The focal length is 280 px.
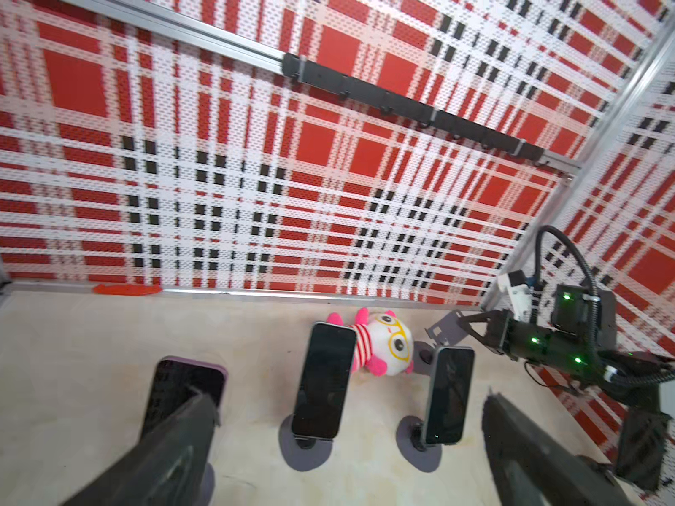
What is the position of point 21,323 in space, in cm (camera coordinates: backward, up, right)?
(-47.6, -10.5, -50.5)

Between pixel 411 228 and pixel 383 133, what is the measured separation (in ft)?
0.833

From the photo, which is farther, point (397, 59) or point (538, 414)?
point (538, 414)

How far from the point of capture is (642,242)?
1.979ft

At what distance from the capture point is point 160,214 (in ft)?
1.854

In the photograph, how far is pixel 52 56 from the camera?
0.403 metres

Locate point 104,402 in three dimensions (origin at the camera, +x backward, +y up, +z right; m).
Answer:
(-0.420, -0.199, -0.331)

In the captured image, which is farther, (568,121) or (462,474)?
(568,121)

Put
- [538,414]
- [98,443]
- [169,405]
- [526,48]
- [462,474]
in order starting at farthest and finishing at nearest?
[538,414], [526,48], [462,474], [98,443], [169,405]

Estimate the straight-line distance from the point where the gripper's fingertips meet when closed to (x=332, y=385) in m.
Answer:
0.339

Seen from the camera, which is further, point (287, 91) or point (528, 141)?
point (528, 141)

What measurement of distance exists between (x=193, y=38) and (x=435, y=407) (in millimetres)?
616

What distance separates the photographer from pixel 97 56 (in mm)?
413

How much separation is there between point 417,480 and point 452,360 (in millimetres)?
187

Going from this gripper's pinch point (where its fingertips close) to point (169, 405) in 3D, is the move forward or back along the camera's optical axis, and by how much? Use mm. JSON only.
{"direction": "forward", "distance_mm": 207}

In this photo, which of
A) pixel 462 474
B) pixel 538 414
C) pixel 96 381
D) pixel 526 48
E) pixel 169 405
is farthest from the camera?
pixel 538 414

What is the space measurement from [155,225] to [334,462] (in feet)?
1.691

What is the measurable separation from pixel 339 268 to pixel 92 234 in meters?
0.517

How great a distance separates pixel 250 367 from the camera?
523 mm

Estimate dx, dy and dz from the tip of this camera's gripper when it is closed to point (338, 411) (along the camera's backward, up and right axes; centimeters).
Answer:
(-31.5, -16.2, 0.0)

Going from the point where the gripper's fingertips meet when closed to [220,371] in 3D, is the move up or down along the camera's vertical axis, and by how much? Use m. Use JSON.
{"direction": "down", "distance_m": 0.067}

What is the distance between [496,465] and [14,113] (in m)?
0.666

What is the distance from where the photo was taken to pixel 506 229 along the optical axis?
2.618 feet

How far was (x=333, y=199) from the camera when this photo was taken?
63.6cm

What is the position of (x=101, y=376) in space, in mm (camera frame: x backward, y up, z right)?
(-446, -175, -356)

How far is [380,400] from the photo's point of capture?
0.542 meters

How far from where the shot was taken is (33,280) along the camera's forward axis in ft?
1.852
